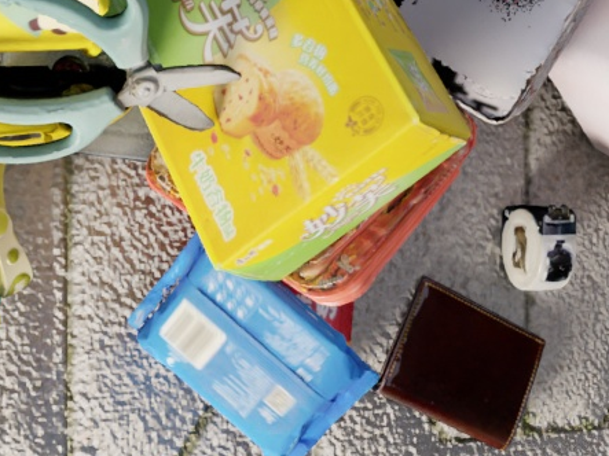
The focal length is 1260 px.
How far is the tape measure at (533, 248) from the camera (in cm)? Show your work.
Opposite edges: (538, 205), (538, 291)
Physical size ~ 6.6 cm
Size in pixels = 291 - 205 = 86 px
Distance from the camera = focal length * physical size / size in pixels = 1260 * 6.6 / 86 = 96.7 cm
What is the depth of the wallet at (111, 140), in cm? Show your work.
Opposite edges: (16, 52), (143, 160)
Physical size ~ 11.2 cm
Size in pixels = sqrt((143 - 16)**2 + (160 - 52)**2) = 167 px
Distance from the camera = focal length * physical size / size in pixels = 1260 * 11.2 / 167 = 84.5 cm
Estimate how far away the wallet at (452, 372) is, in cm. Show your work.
Opposite edges: (397, 333), (528, 395)
Physical size ~ 11.0 cm
Size in pixels = sqrt((528 - 397)**2 + (395 - 333)**2) = 145 px
Distance from the camera = focal length * physical size / size in pixels = 1260 * 11.0 / 145 = 95.6 cm
